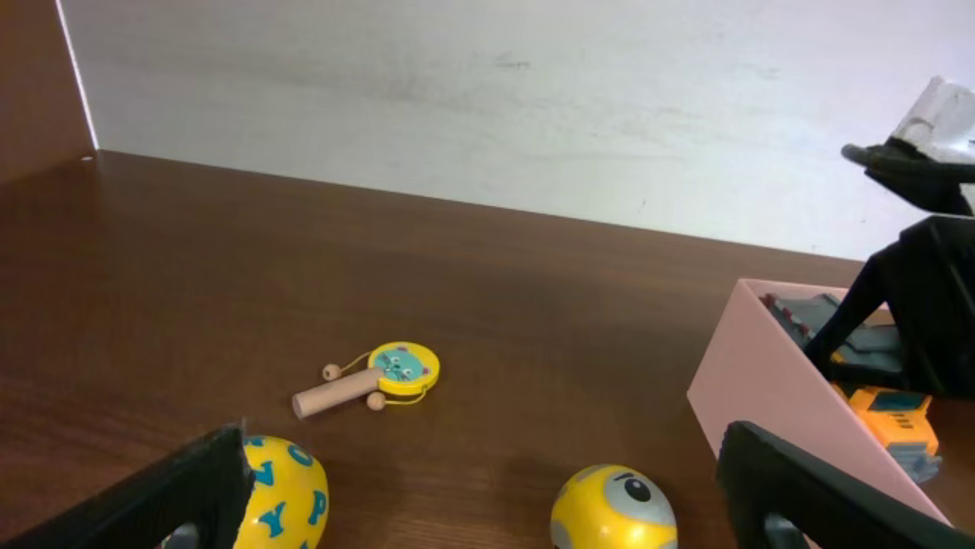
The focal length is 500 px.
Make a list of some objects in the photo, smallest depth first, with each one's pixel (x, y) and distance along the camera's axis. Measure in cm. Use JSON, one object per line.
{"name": "yellow ball", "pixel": [288, 507], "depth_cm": 21.0}
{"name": "yellow ball", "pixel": [600, 507], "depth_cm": 21.8}
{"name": "pink box", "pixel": [750, 369], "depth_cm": 29.6}
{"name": "wooden rattle drum", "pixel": [401, 372], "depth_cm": 33.6}

